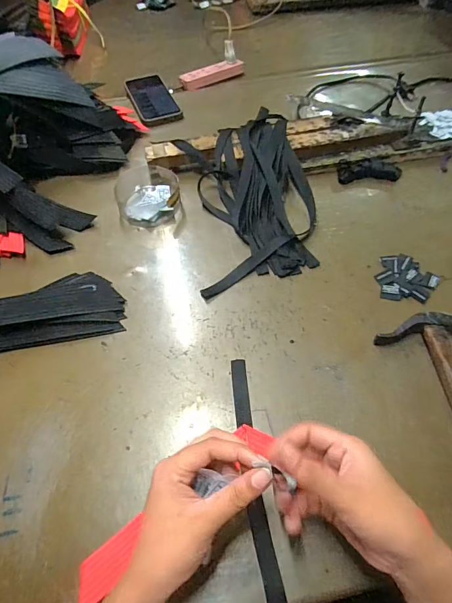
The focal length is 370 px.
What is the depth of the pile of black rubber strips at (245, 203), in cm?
56.2
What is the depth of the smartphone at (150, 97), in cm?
75.0
